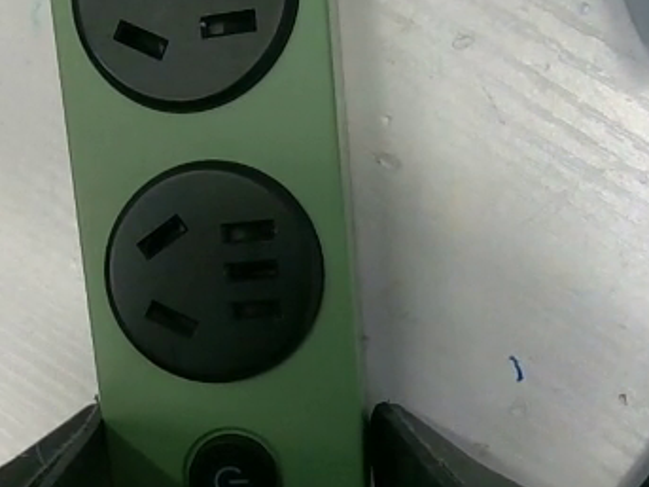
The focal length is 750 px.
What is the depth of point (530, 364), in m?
0.141
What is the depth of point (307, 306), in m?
0.122
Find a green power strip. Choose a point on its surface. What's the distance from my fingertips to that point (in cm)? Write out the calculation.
Where the fingertips would meet: at (246, 423), depth: about 14.9 cm
Green power strip: at (190, 0), depth: about 11.5 cm
Ahead = object depth - fingertip depth = 11.5 - 14.9 = -3.4 cm
Right of the fingertips: about -0.8 cm
Down from the fingertips: about -7.0 cm
Distance = sqrt(ahead^2 + right^2 + down^2) = sqrt((-3.4)^2 + (-0.8)^2 + (-7.0)^2) = 7.8 cm
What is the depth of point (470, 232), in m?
0.140
